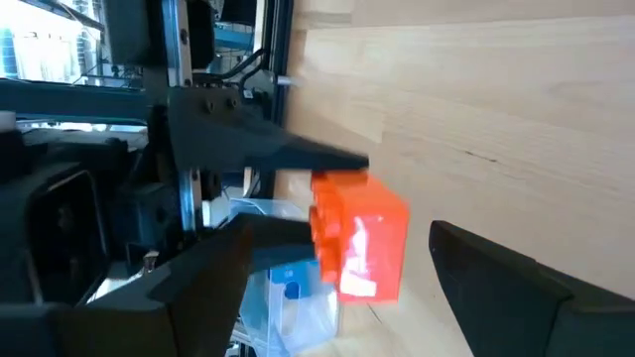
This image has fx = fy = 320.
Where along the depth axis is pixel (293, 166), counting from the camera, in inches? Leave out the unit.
5.2
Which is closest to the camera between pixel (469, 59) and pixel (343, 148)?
pixel (469, 59)
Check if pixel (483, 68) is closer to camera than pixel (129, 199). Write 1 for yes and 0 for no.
0
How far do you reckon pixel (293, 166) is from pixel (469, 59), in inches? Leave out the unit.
5.3
